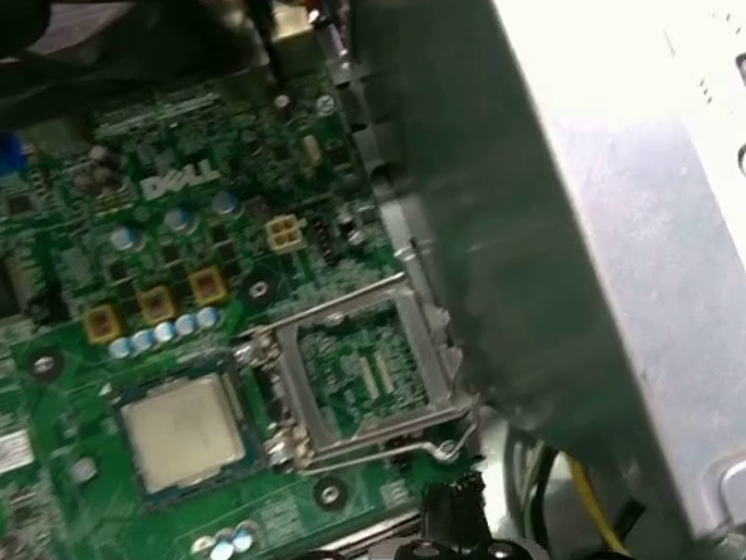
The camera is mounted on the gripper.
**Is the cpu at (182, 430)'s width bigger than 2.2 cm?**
yes

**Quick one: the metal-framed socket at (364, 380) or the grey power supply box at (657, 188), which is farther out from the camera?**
metal-framed socket

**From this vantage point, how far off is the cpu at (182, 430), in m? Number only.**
0.195

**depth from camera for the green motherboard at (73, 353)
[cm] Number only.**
20.0

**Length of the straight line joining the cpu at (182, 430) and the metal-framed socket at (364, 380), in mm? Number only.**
62

